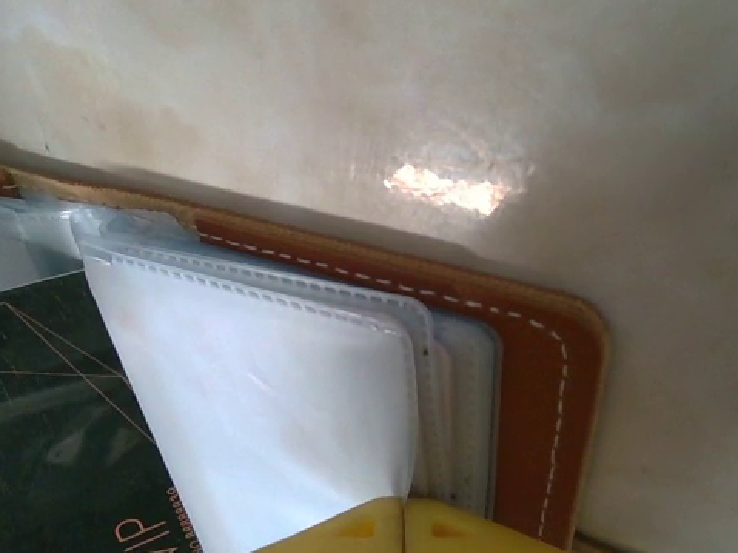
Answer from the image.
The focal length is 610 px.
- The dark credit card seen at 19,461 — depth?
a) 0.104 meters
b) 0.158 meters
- a
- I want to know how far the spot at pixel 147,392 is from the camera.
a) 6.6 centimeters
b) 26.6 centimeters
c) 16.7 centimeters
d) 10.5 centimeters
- d
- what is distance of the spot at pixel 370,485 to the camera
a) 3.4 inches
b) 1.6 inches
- a
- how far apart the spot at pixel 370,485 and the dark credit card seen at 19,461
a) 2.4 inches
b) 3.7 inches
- a
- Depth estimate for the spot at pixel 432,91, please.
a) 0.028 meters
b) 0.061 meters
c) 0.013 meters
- b
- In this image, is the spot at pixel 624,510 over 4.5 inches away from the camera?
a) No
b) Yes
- a
